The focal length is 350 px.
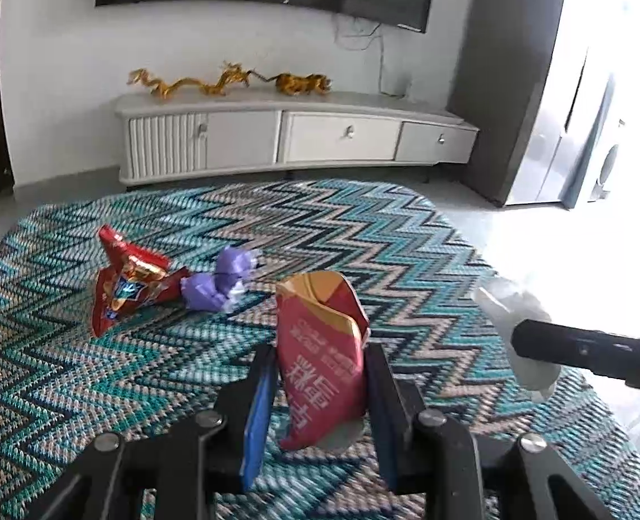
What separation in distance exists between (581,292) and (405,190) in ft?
4.322

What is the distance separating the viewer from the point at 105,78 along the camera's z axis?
3.433 feet

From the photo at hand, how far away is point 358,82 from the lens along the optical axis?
1591mm

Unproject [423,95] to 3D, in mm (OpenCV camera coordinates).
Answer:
(606, -972, 1802)

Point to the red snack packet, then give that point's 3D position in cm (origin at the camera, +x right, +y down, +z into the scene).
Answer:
(320, 362), at (0.0, 3.3, 10.7)

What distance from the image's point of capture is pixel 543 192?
1.860 metres

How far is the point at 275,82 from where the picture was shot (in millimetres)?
1363

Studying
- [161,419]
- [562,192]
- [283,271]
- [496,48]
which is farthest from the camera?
[562,192]

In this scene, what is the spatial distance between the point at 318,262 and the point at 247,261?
8.5 centimetres

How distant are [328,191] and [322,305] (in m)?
0.364

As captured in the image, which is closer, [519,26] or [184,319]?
[184,319]

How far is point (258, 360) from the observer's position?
0.356 feet

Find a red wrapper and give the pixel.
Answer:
[129, 284]

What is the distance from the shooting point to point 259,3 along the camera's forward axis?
1143mm

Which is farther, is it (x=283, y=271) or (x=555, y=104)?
(x=555, y=104)

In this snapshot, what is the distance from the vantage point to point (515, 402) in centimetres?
23.1

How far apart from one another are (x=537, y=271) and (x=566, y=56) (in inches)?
46.67

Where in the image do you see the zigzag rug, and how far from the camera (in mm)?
[45,390], 177 mm

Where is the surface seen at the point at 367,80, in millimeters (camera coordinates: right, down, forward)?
(246, -930, 1604)

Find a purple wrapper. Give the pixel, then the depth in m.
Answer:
(222, 278), 0.264 m

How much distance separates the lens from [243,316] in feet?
0.889
